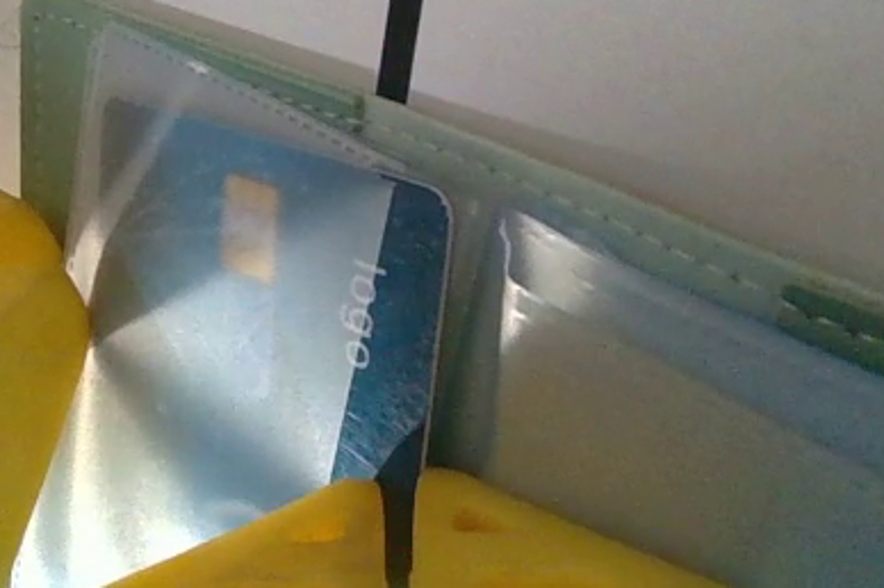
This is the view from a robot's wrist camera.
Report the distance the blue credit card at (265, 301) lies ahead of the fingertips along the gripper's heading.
0.017 m.
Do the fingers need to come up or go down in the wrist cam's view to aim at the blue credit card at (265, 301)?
Up.
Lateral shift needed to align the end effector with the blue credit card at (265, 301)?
0.014 m left.
